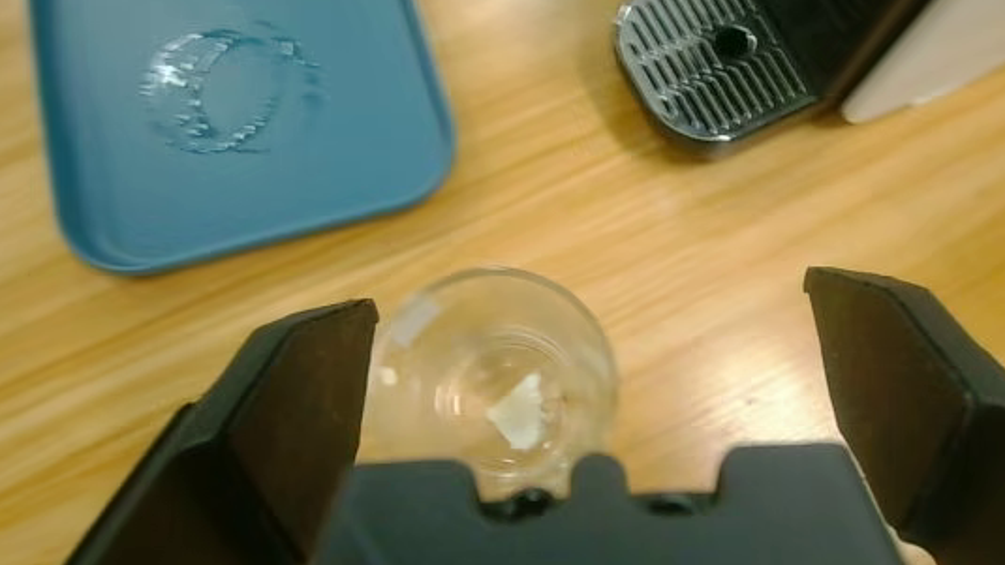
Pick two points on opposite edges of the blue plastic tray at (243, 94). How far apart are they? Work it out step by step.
Physical size ≈ 17.2 cm
Edges: (37, 71), (418, 25)
Size in pixels = sqrt((418 - 37)^2 + (71 - 25)^2) = 384 px
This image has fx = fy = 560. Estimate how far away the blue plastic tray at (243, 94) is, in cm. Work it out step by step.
Depth = focal length * physical size / size in pixels = 560 * 17.2 / 384 = 25.1 cm
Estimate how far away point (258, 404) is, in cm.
7.7
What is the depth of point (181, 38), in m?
0.257
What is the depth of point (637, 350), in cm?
25.1
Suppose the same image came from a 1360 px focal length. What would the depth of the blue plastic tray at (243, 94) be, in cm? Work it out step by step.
Depth = focal length * physical size / size in pixels = 1360 * 17.2 / 384 = 60.9 cm
